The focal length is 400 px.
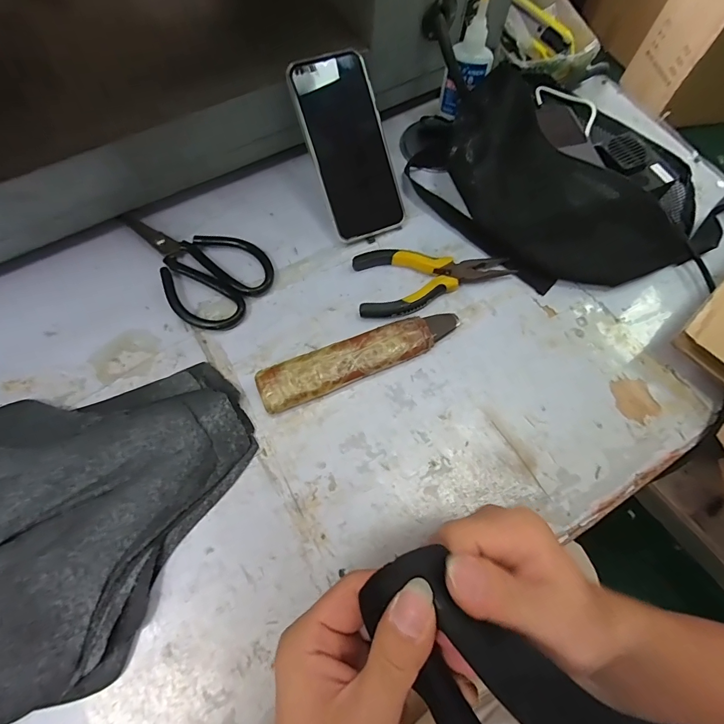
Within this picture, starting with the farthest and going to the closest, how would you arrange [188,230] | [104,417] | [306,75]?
[188,230] > [306,75] > [104,417]

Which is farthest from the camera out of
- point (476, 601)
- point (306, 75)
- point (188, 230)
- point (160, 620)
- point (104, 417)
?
point (188, 230)

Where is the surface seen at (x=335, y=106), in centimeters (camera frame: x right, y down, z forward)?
(-2.6, -24.4, 38.2)

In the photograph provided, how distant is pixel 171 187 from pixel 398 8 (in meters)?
0.275

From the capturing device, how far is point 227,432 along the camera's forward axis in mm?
330

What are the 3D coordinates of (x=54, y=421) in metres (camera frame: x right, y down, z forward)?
(-0.252, 0.049, 0.329)

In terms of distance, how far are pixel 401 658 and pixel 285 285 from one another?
0.317m

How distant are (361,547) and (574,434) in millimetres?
205

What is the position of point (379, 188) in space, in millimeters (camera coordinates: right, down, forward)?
(18, -177, 410)

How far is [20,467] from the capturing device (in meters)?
0.311

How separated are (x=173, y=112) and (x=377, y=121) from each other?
18.9cm

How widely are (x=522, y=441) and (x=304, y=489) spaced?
0.621 ft

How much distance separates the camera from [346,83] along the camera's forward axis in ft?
1.238

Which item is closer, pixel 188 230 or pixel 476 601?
pixel 476 601

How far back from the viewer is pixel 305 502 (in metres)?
0.323

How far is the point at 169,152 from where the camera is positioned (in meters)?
0.376

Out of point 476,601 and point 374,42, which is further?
point 374,42

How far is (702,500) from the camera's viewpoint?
99.4 centimetres

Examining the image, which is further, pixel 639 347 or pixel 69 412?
pixel 639 347

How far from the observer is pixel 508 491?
328mm

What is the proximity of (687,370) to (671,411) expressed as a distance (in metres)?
0.044

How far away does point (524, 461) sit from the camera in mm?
338

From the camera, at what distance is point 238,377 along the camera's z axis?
0.360 meters
